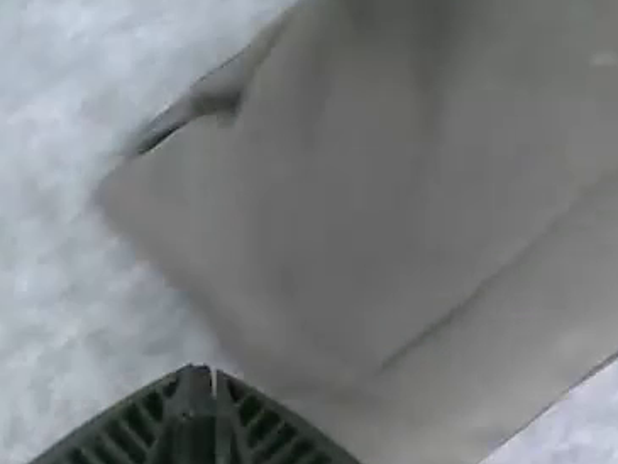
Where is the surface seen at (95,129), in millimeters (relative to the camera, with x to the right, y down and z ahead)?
(-64, -31, 227)

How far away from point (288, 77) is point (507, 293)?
0.100 meters

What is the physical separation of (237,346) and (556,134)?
0.120m

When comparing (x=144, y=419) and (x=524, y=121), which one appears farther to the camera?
(x=524, y=121)

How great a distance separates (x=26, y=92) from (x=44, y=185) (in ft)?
0.091

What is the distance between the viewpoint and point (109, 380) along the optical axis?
0.792ft

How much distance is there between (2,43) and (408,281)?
0.471ft

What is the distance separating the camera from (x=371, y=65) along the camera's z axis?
23.4 cm

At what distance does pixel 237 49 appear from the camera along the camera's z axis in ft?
0.750

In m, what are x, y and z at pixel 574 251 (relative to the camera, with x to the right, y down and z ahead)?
(0.086, 0.006, 0.254)

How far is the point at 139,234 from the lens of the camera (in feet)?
0.771

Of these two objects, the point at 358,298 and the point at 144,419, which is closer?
the point at 144,419

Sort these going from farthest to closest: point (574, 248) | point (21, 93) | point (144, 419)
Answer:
point (574, 248) → point (21, 93) → point (144, 419)

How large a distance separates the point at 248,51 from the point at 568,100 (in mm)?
100

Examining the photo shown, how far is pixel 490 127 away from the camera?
0.797ft

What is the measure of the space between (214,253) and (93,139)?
5.0cm

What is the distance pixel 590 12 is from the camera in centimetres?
24.0

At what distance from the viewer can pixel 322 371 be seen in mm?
250

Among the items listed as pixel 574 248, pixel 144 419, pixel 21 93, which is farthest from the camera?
pixel 574 248

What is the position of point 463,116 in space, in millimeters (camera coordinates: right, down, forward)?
(47, -36, 241)

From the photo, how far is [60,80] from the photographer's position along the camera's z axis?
224 mm

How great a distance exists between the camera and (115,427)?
112 mm

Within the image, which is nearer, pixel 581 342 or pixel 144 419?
pixel 144 419
